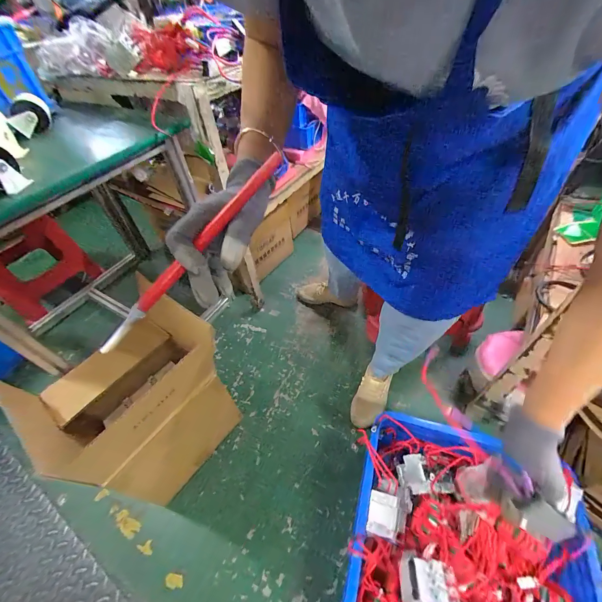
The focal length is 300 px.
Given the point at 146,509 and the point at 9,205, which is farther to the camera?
the point at 146,509

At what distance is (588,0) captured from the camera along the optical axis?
5.39 inches

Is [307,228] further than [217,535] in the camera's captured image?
Yes

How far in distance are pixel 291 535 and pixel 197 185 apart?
3.483ft

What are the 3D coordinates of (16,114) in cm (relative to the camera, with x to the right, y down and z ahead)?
(-69.6, -45.6, 73.6)

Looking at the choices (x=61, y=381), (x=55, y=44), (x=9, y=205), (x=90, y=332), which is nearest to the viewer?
(x=9, y=205)

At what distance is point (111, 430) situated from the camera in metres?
0.531

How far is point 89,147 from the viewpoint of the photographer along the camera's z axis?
0.913 metres

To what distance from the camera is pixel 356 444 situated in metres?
0.734

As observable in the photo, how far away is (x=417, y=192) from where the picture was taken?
466 mm

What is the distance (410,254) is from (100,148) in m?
1.008

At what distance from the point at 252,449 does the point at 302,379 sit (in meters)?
0.268

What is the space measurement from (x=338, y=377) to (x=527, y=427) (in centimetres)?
66.8

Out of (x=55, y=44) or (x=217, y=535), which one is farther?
(x=55, y=44)

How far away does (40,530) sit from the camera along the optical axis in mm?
805

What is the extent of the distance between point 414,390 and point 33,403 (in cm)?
107.0

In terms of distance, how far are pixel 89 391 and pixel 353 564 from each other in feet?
2.568

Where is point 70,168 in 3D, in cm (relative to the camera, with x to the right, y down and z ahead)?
(-62.4, -35.8, 81.4)

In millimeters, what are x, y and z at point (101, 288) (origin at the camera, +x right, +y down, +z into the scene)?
(-878, -56, 1322)

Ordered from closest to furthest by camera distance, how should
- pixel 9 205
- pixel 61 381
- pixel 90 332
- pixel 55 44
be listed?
pixel 9 205 < pixel 61 381 < pixel 55 44 < pixel 90 332

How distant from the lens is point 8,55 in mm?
755

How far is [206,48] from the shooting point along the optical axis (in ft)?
2.481

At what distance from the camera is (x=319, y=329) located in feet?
3.782
